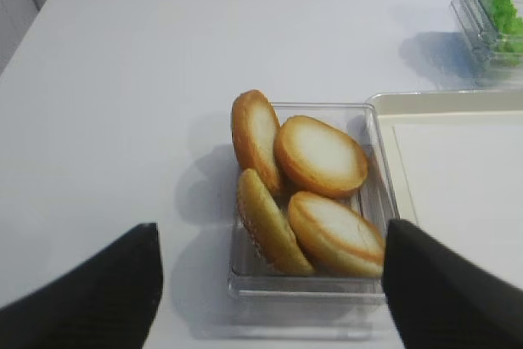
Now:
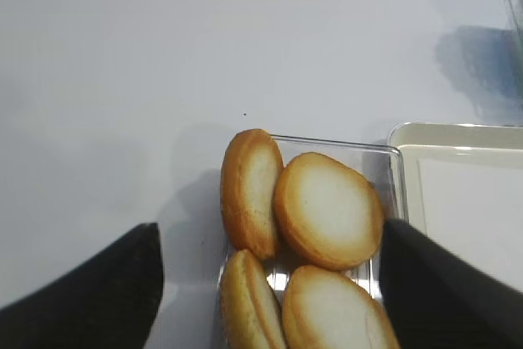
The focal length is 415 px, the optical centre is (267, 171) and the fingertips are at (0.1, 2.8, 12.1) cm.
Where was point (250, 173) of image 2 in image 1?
[253, 118]
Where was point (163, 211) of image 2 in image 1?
[184, 176]
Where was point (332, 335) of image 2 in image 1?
[329, 224]
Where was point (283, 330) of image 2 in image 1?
[289, 222]
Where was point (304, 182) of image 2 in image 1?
[298, 133]
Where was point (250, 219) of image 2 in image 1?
[256, 150]
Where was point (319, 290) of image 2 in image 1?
[317, 202]
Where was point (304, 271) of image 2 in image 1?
[303, 192]
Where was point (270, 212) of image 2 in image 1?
[272, 155]
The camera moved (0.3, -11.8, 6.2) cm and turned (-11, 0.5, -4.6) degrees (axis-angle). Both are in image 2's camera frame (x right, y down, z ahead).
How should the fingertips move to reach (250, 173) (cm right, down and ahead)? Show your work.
In image 1: (253, 118)
Lens distortion: small
Corrected for the turn = (253, 118) rotated by (11, -0.5, 4.6) degrees = (256, 33)
Shift in y = 33 - 173 = -140 px
Pixels from centre = 33 - 171 = -138 px
Depth = (focal length × move down - pixels from centre × move ahead) / shift = (415 × (-11.8) - (-138) × 6.2) / (-140) = (-4897 - (-855.6)) / (-140) = -4041.4 / (-140) = 28.9 cm
Right of the camera = (x - centre x) × depth / focal length = (250 - 267) × 28.9 / 415 = -1.2 cm
Down from the camera = (y - centre y) × depth / focal length = (173 - 171) × 28.9 / 415 = 0.1 cm
Offset = (right, down, depth) - fingertips = (-1.2, 0.1, 28.9) - (0.1, 2.8, 12.1) = (-1.3, -2.7, 16.8) cm
Would closing now pinch that exact spot? no
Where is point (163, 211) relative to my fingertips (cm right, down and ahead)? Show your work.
In image 1: (184, 176)
Lens distortion: small
Corrected for the turn = (184, 176) rotated by (11, -0.5, 4.6) degrees = (182, 89)
Shift in y = 89 - 211 = -122 px
Pixels from centre = 89 - 171 = -82 px
Depth = (focal length × move down - pixels from centre × move ahead) / shift = (415 × (-11.8) - (-82) × 6.2) / (-122) = (-4897 - (-508.4)) / (-122) = -4388.6 / (-122) = 36.0 cm
Right of the camera = (x - centre x) × depth / focal length = (163 - 267) × 36.0 / 415 = -9.0 cm
Down from the camera = (y - centre y) × depth / focal length = (211 - 171) × 36.0 / 415 = 3.5 cm
Offset = (right, down, depth) - fingertips = (-9.0, 3.5, 36.0) - (0.1, 2.8, 12.1) = (-9.1, 0.7, 23.9) cm
Would closing now pinch that exact spot? no
